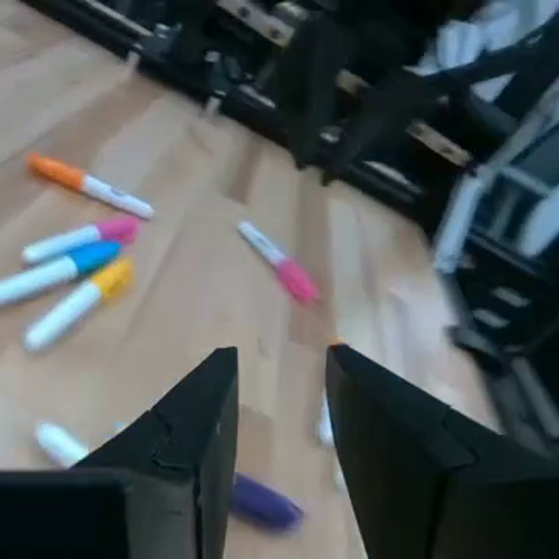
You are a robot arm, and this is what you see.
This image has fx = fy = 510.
Would a small pan to the left move the pink-capped marker at (x=118, y=230) closer to the edge of the picture?
Answer:
no
Where should a text box go to avoid covering the yellow-capped marker at (x=104, y=286), right or left?
Answer:
right
